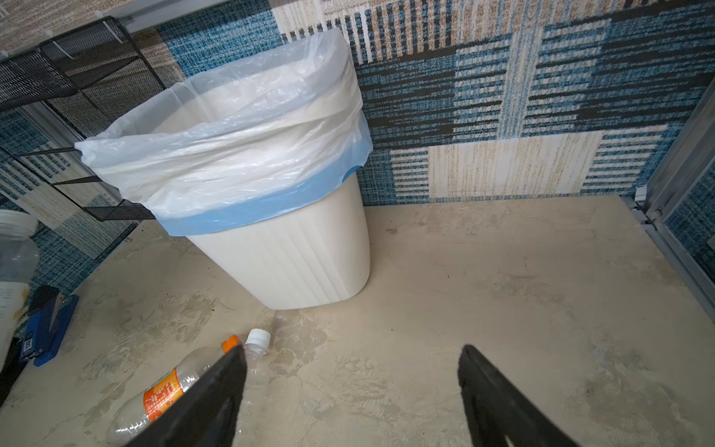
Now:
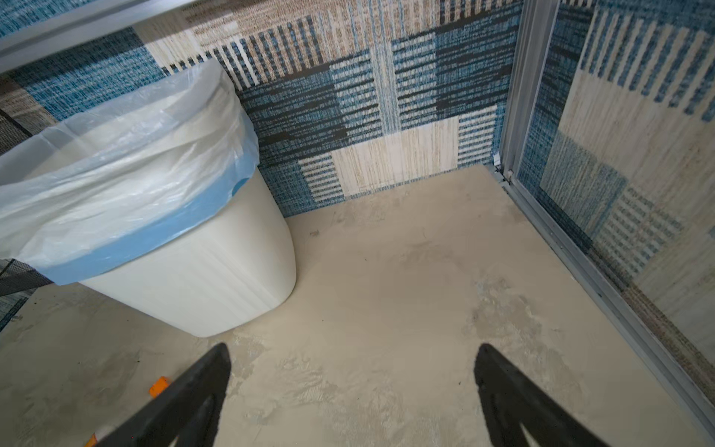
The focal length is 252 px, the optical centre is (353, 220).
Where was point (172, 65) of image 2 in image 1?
[292, 32]
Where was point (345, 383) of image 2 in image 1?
[410, 409]
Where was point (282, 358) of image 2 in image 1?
[344, 355]
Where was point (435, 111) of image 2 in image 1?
[573, 120]
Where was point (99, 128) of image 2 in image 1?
[217, 89]
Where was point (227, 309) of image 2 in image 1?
[301, 290]
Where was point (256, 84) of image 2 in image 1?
[369, 61]
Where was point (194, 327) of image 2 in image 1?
[266, 298]
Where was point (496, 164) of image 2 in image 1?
[638, 200]
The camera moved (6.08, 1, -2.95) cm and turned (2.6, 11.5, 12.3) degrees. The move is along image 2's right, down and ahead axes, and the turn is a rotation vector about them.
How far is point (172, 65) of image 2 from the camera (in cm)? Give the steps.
Same point in image 1: (292, 32)
Lens distortion: small, but non-square pixels can throw off triangulation
Depth by eye ≈ 38.8 cm
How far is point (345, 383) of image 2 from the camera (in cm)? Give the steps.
Same point in image 1: (410, 409)
Lens distortion: small, but non-square pixels can throw off triangulation
Depth by eye ≈ 32.2 cm
